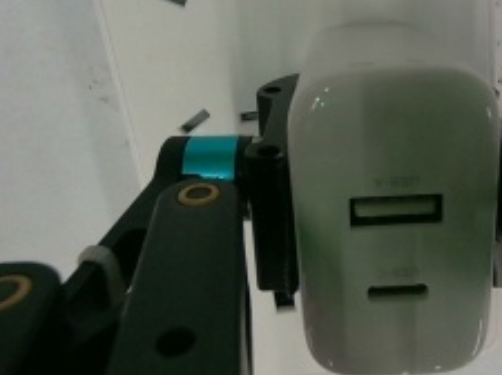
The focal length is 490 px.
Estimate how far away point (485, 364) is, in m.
0.171
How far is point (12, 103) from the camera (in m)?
0.137
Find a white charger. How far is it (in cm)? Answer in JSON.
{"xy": [393, 108], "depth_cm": 7.0}
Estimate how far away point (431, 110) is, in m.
0.070
